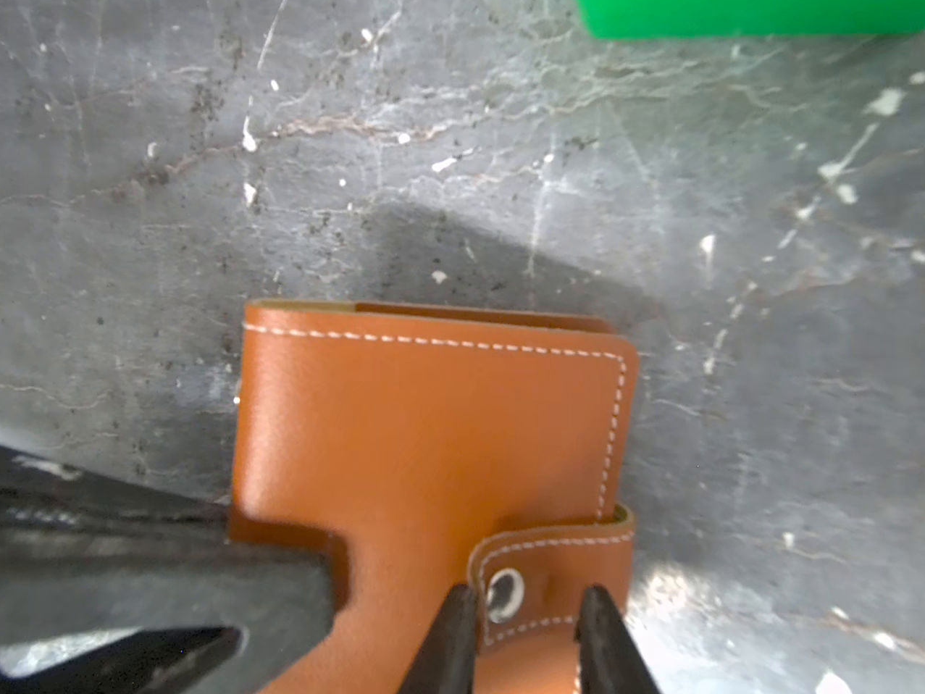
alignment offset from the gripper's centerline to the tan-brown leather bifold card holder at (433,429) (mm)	left 17 / up 31
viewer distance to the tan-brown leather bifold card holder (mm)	92
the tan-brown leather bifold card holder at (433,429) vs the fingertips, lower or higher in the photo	higher
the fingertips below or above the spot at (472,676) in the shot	above
